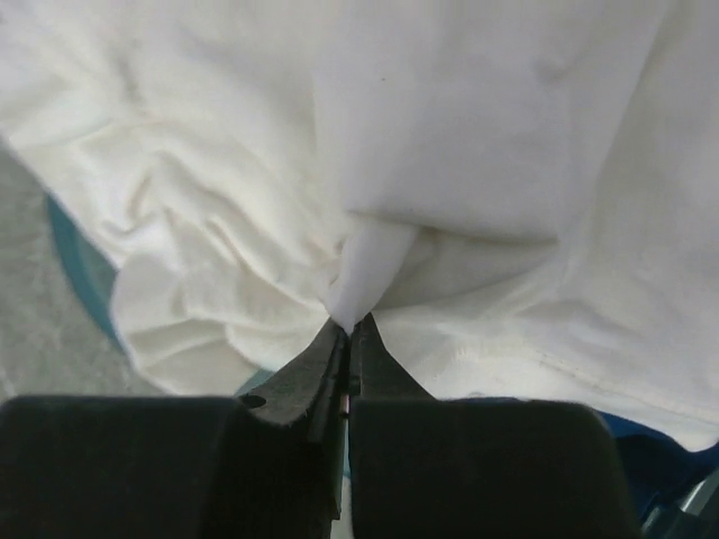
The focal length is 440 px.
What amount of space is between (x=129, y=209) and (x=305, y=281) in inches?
3.16

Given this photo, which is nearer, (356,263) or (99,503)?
(99,503)

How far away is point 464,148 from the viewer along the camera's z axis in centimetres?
13.4

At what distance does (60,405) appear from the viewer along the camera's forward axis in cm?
3.4

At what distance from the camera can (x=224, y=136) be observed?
16.0cm

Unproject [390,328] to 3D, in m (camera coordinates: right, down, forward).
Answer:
(0.008, 0.022, 0.159)

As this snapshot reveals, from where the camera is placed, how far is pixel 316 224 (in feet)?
0.52

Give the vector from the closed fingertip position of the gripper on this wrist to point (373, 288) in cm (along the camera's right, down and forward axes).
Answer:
(0.7, -1.2, -0.8)

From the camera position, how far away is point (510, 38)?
0.12 metres

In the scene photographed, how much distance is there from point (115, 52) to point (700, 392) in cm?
24.3

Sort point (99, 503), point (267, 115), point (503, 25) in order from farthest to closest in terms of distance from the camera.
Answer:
point (267, 115)
point (503, 25)
point (99, 503)

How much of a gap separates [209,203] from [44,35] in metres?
0.08

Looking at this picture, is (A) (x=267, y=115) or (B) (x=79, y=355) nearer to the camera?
(A) (x=267, y=115)

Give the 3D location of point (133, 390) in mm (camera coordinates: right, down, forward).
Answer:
(-170, 89, 317)

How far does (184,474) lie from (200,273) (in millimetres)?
155

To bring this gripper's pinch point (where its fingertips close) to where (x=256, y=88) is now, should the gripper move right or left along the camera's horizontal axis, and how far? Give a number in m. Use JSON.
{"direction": "left", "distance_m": 0.032}

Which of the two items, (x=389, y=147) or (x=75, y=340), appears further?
(x=75, y=340)

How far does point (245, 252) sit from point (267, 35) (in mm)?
76

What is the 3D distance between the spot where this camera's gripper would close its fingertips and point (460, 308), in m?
0.04

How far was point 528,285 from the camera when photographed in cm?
15.6

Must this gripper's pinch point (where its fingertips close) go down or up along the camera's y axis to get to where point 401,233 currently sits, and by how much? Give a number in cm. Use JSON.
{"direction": "up", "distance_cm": 3.0}

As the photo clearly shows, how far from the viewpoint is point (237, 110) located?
0.15 meters

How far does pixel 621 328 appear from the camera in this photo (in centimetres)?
15.8

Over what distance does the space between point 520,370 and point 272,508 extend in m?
0.14

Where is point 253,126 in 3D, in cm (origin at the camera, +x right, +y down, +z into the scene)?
(-4.0, -4.9, 15.3)

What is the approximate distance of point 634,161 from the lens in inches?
5.61

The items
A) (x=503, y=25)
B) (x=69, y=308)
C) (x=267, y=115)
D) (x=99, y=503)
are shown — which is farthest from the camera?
(x=69, y=308)
